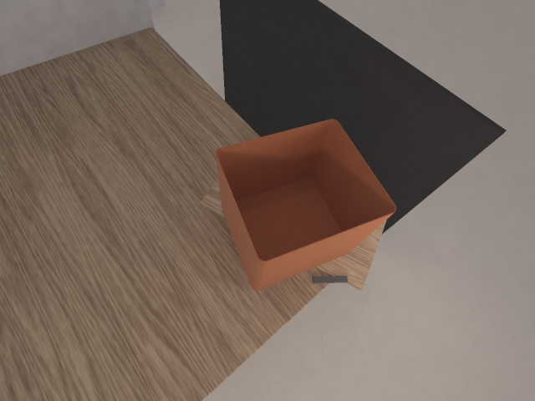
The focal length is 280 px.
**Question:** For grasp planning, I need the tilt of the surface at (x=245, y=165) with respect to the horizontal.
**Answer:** approx. 90 degrees

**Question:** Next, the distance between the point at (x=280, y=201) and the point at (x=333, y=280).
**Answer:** approx. 10.4 inches

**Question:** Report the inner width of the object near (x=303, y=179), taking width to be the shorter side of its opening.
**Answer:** approx. 10.1 inches

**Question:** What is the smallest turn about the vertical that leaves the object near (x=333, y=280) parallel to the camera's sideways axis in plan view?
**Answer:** approx. 2 degrees

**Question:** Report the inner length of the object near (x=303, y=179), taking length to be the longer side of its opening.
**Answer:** approx. 11.6 inches

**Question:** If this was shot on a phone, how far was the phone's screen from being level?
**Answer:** approx. 29 degrees

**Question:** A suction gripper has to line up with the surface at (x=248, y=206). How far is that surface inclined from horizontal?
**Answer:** approx. 0 degrees

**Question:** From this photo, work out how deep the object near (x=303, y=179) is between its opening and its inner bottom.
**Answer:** approx. 10.0 inches

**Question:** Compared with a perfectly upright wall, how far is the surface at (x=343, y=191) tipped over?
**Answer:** approx. 0 degrees

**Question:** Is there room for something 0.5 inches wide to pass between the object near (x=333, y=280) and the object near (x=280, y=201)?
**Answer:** yep

